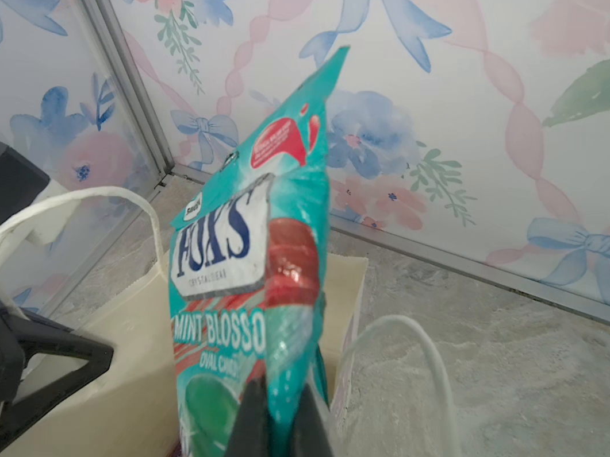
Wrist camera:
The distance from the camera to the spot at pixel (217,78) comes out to fifty-five centimetres.
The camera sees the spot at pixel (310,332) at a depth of eight centimetres.
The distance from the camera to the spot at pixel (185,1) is forty-seven centimetres.
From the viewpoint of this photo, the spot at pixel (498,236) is fifty-four centimetres away.
